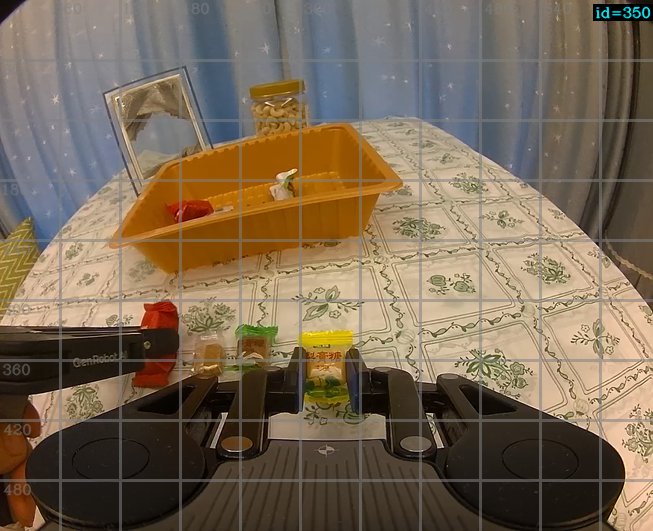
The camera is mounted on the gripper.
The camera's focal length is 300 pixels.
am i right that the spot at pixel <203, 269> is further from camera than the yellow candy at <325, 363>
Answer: Yes
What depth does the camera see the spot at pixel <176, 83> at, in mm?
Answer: Approximately 438mm
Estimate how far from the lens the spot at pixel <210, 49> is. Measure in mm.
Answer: Approximately 598mm
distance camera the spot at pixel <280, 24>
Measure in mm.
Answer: Approximately 537mm
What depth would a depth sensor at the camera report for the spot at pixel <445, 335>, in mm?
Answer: Approximately 195mm
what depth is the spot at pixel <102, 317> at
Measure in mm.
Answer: Approximately 248mm
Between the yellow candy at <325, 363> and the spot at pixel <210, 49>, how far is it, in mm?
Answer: Approximately 863mm
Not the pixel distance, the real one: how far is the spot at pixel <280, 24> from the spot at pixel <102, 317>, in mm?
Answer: Approximately 727mm
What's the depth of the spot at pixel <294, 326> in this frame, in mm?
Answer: Approximately 218mm
